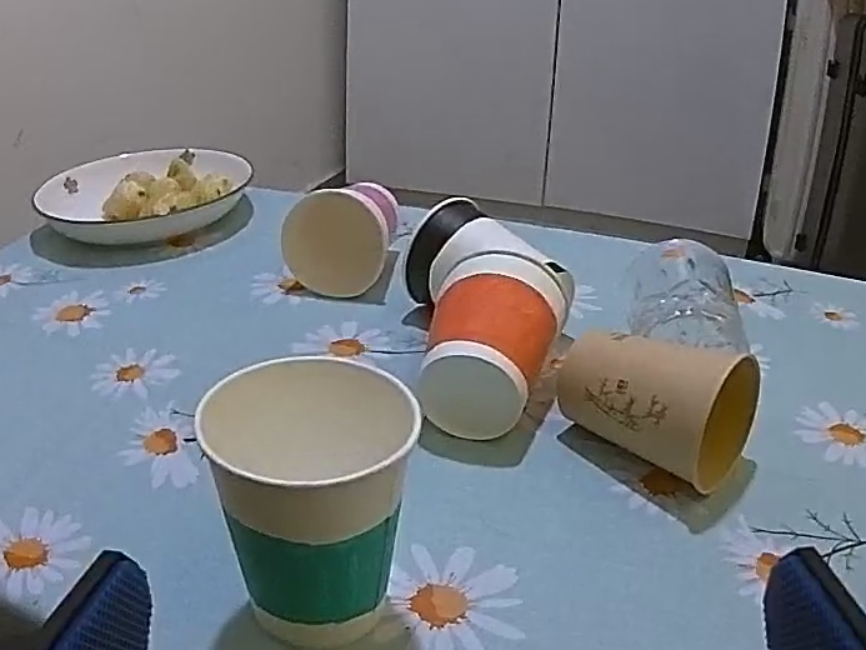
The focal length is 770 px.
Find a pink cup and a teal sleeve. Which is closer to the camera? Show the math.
Pink cup: pixel (340, 239), depth ≈ 51.1 cm
Teal sleeve: pixel (314, 574), depth ≈ 24.5 cm
Depths: 24.5 < 51.1
Closer to the camera: teal sleeve
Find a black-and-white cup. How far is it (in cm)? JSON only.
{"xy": [456, 241], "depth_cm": 46.7}
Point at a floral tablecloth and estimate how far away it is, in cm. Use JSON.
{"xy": [587, 645], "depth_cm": 27.8}
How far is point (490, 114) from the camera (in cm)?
172.5
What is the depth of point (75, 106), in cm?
97.1
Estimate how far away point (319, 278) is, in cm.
52.4
